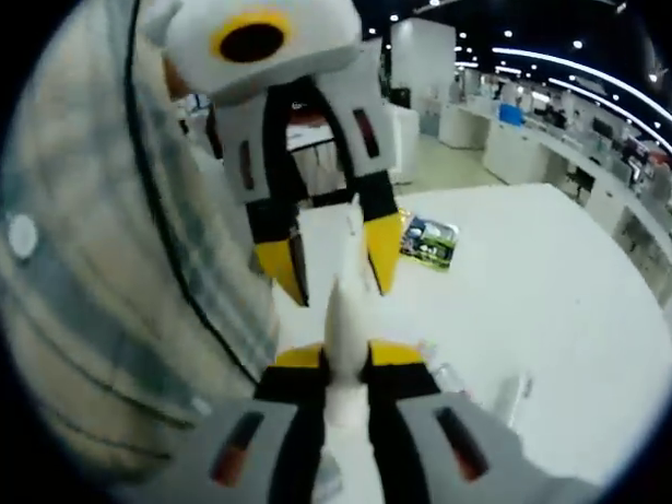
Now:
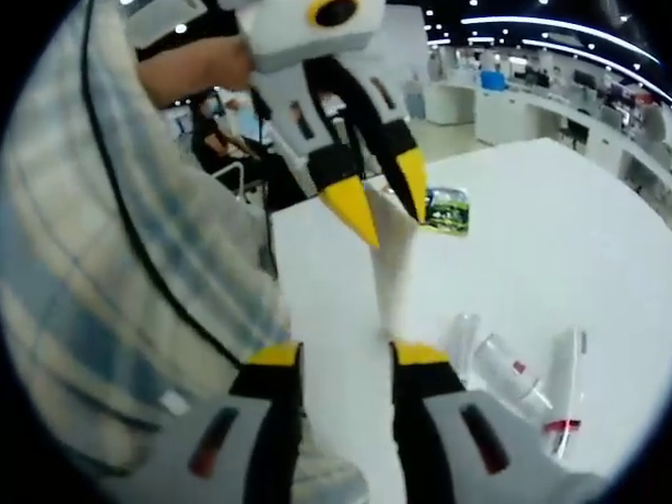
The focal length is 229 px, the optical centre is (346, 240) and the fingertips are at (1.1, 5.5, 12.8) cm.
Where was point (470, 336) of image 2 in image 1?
[427, 361]
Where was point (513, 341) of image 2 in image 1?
[464, 373]
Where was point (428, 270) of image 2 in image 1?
[405, 298]
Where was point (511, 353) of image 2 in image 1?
[461, 383]
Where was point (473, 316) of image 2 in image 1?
[434, 345]
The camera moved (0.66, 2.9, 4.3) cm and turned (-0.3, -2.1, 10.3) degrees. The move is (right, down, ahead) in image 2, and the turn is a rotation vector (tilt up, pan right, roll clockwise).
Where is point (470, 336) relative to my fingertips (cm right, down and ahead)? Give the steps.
Same point in image 1: (427, 361)
Lens distortion: too large to triangulate
Depth ≈ 20.0 cm
Right of the camera ≈ 13.0 cm
Down from the camera ≈ 10.0 cm
From the fingertips = (right, down, depth) − fingertips = (13.0, 10.0, 20.0) − (1.1, 5.5, 12.8) = (11.9, 4.5, 7.2) cm
Would closing now pinch that exact spot? no
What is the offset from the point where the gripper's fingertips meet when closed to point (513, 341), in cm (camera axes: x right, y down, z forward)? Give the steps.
Same point in image 1: (464, 373)
Lens distortion: too large to triangulate
Depth ≈ 19.8 cm
Right of the camera ≈ 19.7 cm
Down from the camera ≈ 11.9 cm
From the fingertips = (right, down, depth) − fingertips = (19.7, 11.9, 19.8) − (1.1, 5.5, 12.8) = (18.6, 6.4, 7.0) cm
Would closing now pinch that exact spot? no
